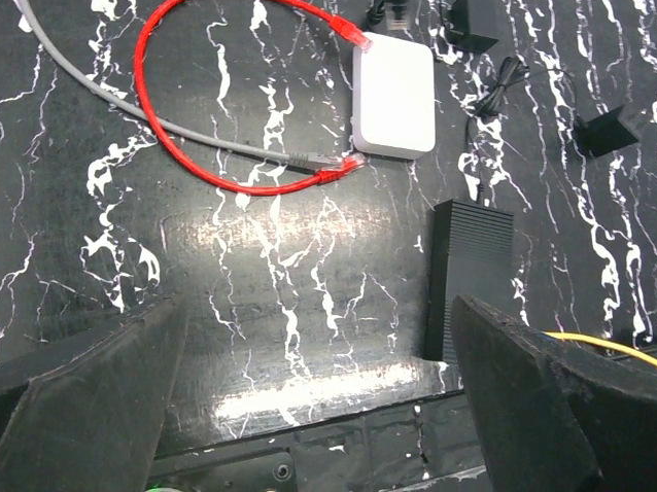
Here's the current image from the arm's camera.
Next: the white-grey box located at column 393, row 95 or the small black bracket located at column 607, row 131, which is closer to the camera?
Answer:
It looks like the white-grey box is nearer.
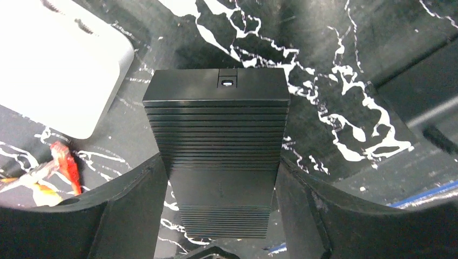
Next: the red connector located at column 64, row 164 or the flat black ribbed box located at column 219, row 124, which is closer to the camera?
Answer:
It looks like the flat black ribbed box is nearer.
